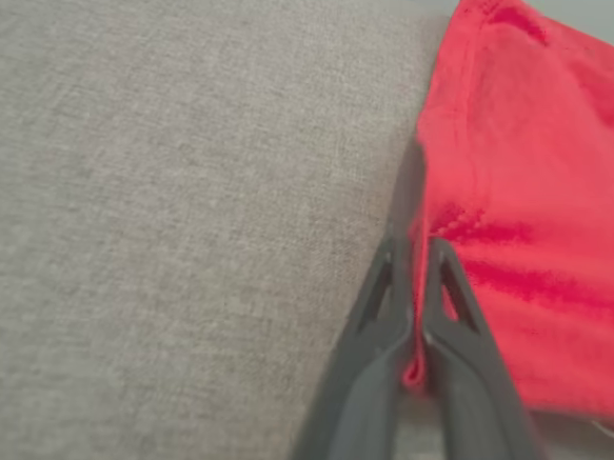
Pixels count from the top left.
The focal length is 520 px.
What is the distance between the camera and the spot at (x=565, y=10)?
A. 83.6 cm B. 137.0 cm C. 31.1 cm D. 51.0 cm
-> D
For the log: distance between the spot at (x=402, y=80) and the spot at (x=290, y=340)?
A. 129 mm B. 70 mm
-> A
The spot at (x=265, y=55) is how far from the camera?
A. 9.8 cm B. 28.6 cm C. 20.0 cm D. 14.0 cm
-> C
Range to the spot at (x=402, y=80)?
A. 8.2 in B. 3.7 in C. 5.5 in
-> A
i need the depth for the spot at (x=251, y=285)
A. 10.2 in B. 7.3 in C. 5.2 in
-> C
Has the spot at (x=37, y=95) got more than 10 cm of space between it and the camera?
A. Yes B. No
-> A
